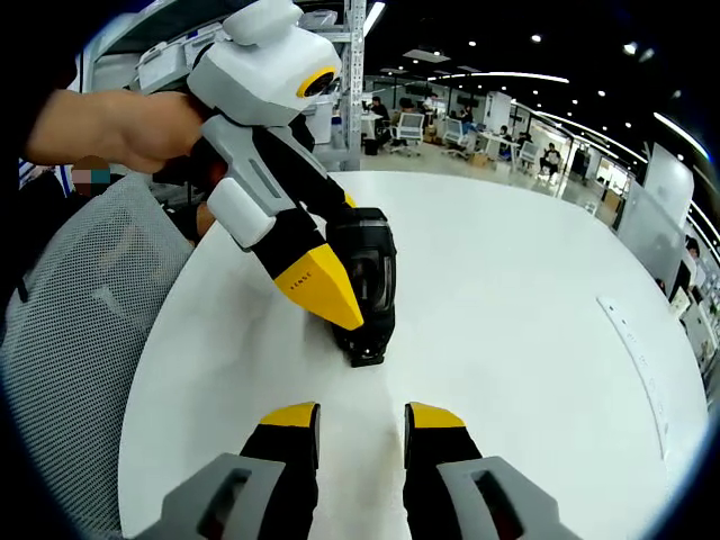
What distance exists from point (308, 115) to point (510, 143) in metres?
4.363

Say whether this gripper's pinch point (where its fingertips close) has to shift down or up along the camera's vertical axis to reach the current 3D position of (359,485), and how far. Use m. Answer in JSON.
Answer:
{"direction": "down", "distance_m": 0.054}

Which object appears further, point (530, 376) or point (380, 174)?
point (380, 174)

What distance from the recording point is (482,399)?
14.4 cm

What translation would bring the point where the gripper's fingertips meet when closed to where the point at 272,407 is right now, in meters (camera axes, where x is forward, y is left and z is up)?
(0.012, 0.064, -0.019)

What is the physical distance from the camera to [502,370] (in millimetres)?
161

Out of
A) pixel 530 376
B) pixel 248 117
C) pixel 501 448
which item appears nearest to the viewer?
pixel 248 117

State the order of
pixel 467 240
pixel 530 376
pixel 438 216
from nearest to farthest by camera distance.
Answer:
1. pixel 530 376
2. pixel 467 240
3. pixel 438 216

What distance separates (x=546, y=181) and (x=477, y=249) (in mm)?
5125

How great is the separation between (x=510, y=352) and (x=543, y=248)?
251mm

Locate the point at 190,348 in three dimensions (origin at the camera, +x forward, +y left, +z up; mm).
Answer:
(162, 149, -53)

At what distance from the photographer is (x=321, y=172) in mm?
165

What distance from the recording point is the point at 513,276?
24.9 cm

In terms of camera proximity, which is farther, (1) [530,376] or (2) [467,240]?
(2) [467,240]

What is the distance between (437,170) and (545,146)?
9.725 ft

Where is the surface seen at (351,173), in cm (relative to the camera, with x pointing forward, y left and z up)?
(48.7, 2.5, 25.3)

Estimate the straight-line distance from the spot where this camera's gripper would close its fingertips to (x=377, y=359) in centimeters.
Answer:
3.9

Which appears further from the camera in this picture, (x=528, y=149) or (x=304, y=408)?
(x=528, y=149)

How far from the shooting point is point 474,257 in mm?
270

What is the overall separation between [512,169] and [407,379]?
198.67 inches

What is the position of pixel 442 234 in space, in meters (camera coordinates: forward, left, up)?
(0.304, -0.108, 0.071)

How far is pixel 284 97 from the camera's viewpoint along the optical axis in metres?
0.085

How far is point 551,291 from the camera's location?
0.232 meters

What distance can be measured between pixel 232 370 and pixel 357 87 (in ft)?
3.092

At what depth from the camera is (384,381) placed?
15.7 cm

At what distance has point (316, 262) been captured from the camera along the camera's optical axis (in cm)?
10.2

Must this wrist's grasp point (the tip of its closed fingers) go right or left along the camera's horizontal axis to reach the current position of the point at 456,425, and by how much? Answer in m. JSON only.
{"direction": "right", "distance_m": 0.033}
